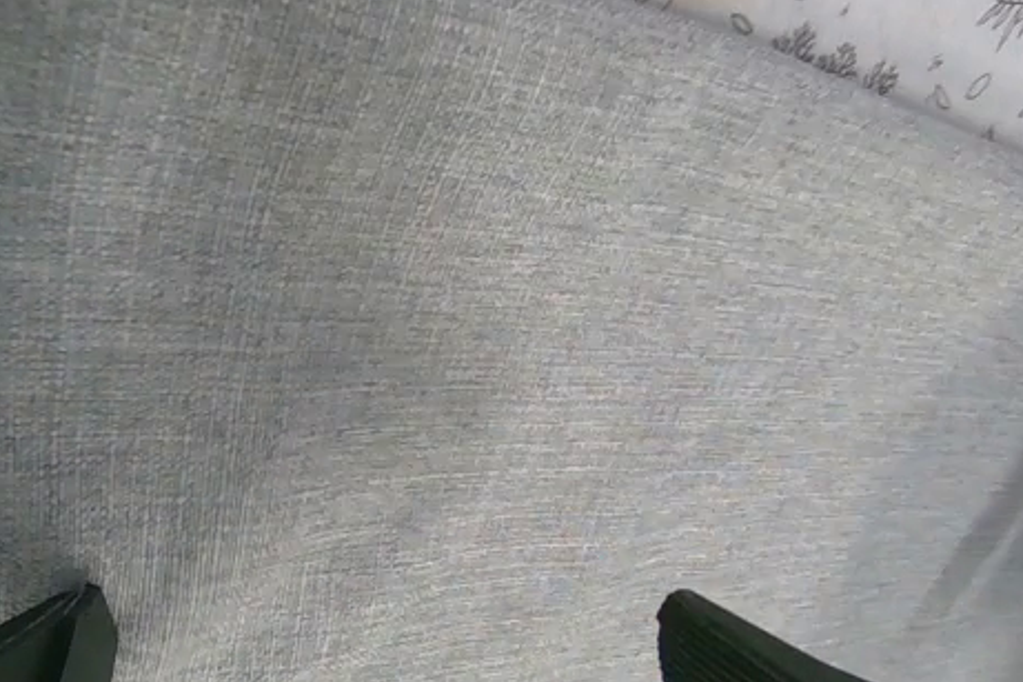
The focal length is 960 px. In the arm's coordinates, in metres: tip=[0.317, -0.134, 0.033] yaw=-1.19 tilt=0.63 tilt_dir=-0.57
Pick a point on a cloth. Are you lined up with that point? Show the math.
Cloth: at (291, 281)
Spot straight below the gripper: (309, 529)
Error right in the picture ≈ -0.001 m
Error up in the picture ≈ 0.044 m
Picture right, in the arm's axes = (cos(yaw), sin(yaw)) = (cos(-1.19), sin(-1.19)) = (0.372, -0.928)
Picture up, in the arm's axes = (-sin(yaw), cos(yaw)) = (0.928, 0.372)
Move = error right * picture right + error up * picture up = -0.001 * (0.372, -0.928) + 0.044 * (0.928, 0.372) = (0.040, 0.017) m
Goal = tip + move = (0.317, -0.134) + (0.040, 0.017) = (0.357, -0.117) m
Length of the move = sqrt(0.040^2 + 0.017^2) = 0.043 m
Lined up (within 0.02 m)? 0.043 >= 0.02, so no
